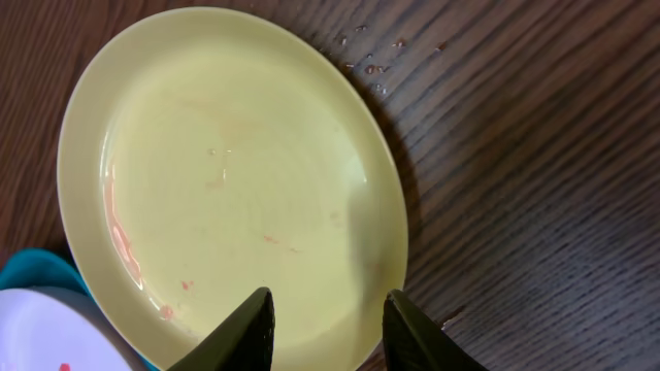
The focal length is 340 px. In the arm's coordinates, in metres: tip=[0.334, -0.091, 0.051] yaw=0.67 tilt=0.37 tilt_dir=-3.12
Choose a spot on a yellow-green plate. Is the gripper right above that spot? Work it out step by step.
Yellow-green plate: at (230, 187)
Going straight down, the gripper lands at: (365, 237)
Error right in the picture: about -0.070 m
Error up in the picture: about 0.017 m
Picture right, in the arm's axes = (cos(yaw), sin(yaw)) = (cos(0.67), sin(0.67)) = (0.784, 0.621)
Picture up, in the arm's axes = (-sin(yaw), cos(yaw)) = (-0.621, 0.784)
Move = error right * picture right + error up * picture up = -0.070 * (0.784, 0.621) + 0.017 * (-0.621, 0.784) = (-0.065, -0.030) m
New position = tip + move = (0.334, -0.091) + (-0.065, -0.030) = (0.269, -0.121) m
Distance to move = sqrt((-0.065)^2 + (-0.030)^2) = 0.072 m
Lined up (within 0.02 m)? 0.072 >= 0.02, so no
